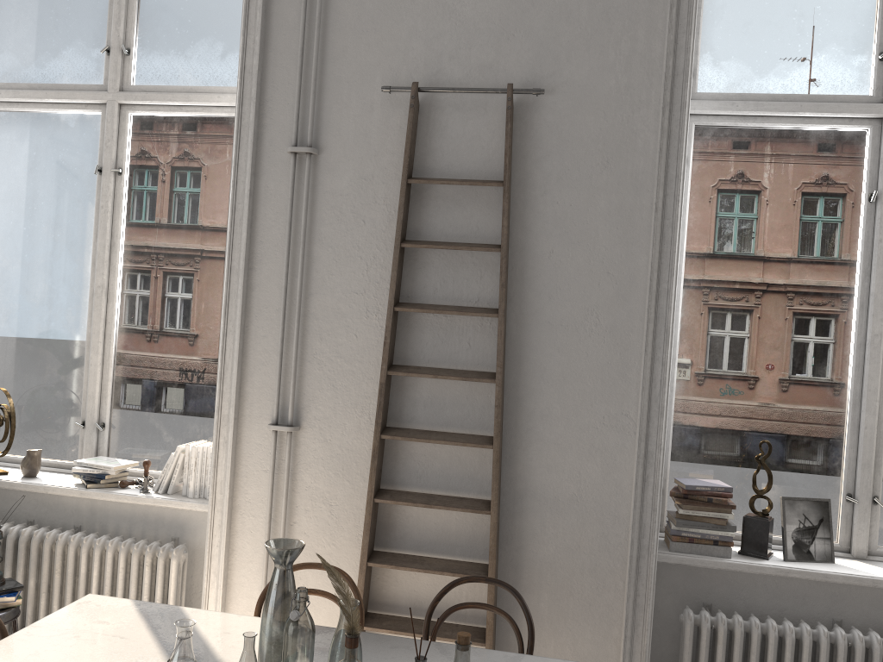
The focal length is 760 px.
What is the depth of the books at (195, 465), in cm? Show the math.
Opposite edges: (199, 440), (188, 497)
Physical span ≈ 28.1 cm
Apparent span = √((199 − 188)² + (497 − 440)²) = 58 px
Distance from the camera = focal length × physical span ÷ apparent span = 760 × 28.1 ÷ 58 = 368.2 cm
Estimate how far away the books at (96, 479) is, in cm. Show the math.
Opposite edges: (73, 476), (127, 477)
Physical span ≈ 26.2 cm
Apparent span = √((127 − 73)² + (477 − 476)²) = 54 px
Distance from the camera = focal length × physical span ÷ apparent span = 760 × 26.2 ÷ 54 = 368.7 cm
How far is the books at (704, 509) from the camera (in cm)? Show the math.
Opposite edges: (677, 508), (732, 511)
Physical span ≈ 23.6 cm
Apparent span = √((732 − 677)² + (511 − 508)²) = 55 px
Distance from the camera = focal length × physical span ÷ apparent span = 760 × 23.6 ÷ 55 = 326.1 cm
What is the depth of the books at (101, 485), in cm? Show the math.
Opposite edges: (85, 485), (118, 484)
Physical span ≈ 15.9 cm
Apparent span = √((118 − 85)² + (485 − 484)²) = 33 px
Distance from the camera = focal length × physical span ÷ apparent span = 760 × 15.9 ÷ 33 = 366.2 cm
